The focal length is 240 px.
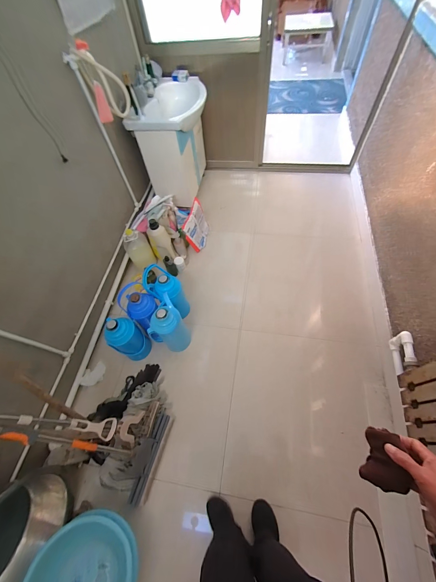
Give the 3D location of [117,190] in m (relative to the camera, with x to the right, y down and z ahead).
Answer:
(-0.641, -0.644, 1.550)

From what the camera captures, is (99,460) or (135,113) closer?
(99,460)

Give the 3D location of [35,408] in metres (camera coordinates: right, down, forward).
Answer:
(-0.783, 0.503, 1.038)

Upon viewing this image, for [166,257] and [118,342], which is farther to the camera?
[166,257]

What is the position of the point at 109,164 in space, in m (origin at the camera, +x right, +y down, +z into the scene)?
(-0.650, -0.753, 1.445)

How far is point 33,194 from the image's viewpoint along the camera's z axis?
1.10 meters

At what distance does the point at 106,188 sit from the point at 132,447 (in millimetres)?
1401

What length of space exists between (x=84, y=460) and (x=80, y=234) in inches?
44.65

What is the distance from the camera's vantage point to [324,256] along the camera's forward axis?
8.136 feet

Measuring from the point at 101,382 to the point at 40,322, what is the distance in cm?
44.5

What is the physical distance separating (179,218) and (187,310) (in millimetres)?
666

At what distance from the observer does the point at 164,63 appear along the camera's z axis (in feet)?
5.31

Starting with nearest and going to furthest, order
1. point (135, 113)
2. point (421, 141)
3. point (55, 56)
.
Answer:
point (55, 56) < point (421, 141) < point (135, 113)

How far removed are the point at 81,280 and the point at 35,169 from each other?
554 millimetres

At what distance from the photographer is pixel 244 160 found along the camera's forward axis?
2038 mm

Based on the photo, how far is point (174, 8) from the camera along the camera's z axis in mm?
1396

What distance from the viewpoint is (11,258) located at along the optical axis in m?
1.02

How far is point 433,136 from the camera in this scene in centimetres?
108.5

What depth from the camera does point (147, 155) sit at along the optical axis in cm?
158.3

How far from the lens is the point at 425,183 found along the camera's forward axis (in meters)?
1.12

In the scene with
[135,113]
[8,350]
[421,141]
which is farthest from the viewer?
[135,113]

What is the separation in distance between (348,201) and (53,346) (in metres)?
2.25

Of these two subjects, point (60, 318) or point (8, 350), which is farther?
point (60, 318)
